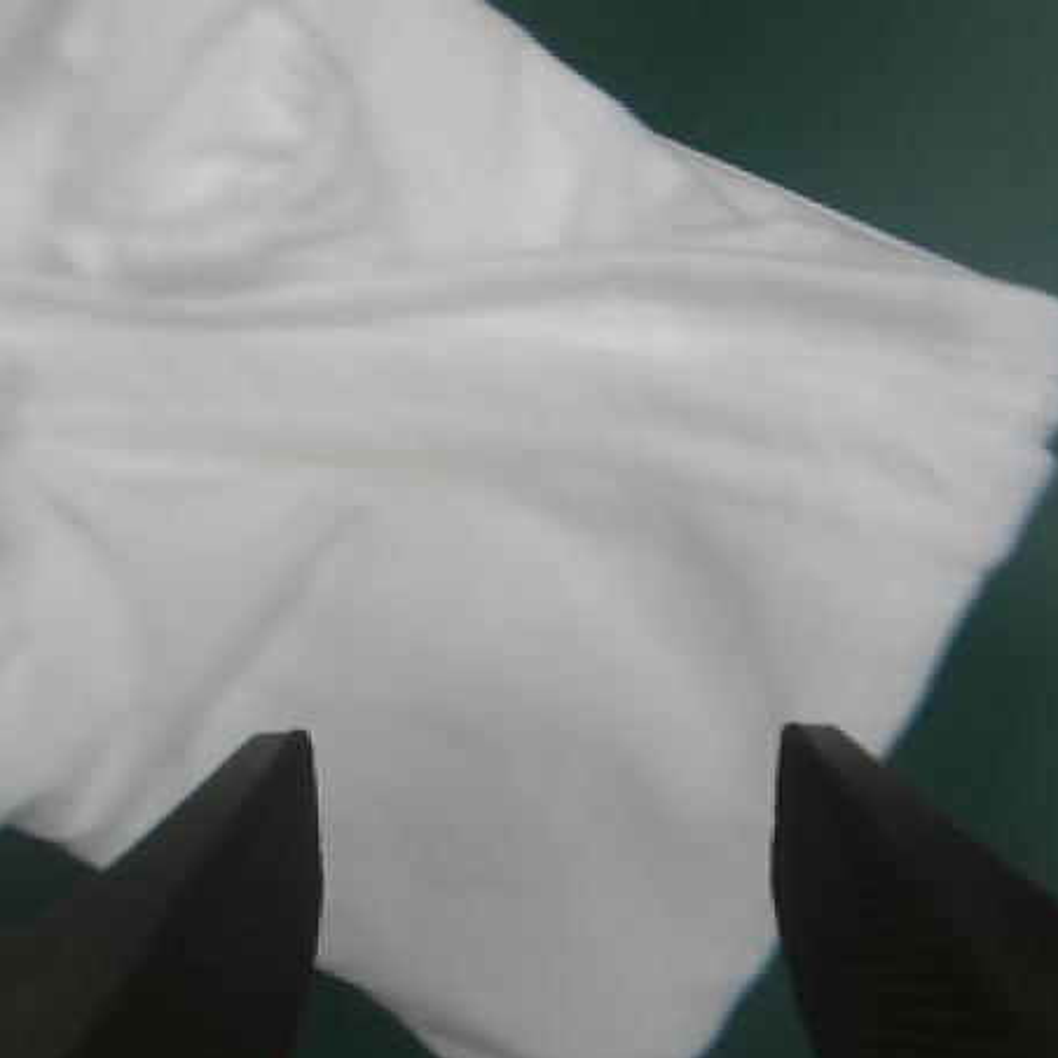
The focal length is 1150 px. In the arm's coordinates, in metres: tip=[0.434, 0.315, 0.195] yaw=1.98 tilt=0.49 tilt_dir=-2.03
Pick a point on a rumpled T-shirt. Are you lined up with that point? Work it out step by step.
Rumpled T-shirt: pixel (429, 516)
Where the gripper would land: (690, 691)
Offset right in the image ~ -0.053 m
Offset up in the image ~ 0.031 m
Image right, in the arm's axes = (cos(yaw), sin(yaw)) = (cos(1.98), sin(1.98)) = (-0.398, 0.917)
Image up, in the arm's axes = (-sin(yaw), cos(yaw)) = (-0.917, -0.398)
Move = offset right * image right + offset up * image up = -0.053 * (-0.398, 0.917) + 0.031 * (-0.917, -0.398) = (-0.007, -0.061) m
New position = tip + move = (0.434, 0.315) + (-0.007, -0.061) = (0.427, 0.254) m
Distance to move = sqrt((-0.007)**2 + (-0.061)**2) = 0.061 m
Lined up (within 0.02 m)? 0.061 >= 0.02, so no
